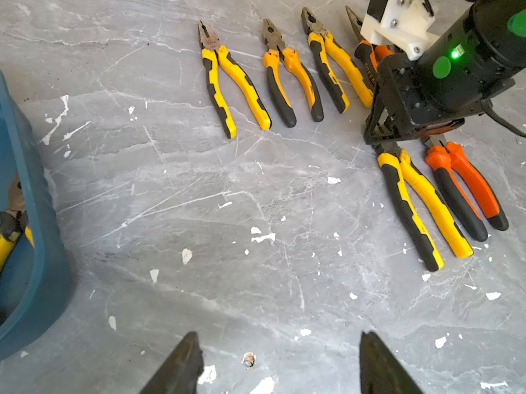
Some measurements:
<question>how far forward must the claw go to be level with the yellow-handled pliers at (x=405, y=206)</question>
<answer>7.5 in</answer>
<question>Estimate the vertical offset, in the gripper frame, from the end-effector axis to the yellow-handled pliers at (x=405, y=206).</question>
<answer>2.4 in down</answer>
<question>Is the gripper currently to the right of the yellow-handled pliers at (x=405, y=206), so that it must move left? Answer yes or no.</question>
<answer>no</answer>
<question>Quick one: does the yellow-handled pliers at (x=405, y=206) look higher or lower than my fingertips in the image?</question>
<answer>higher</answer>
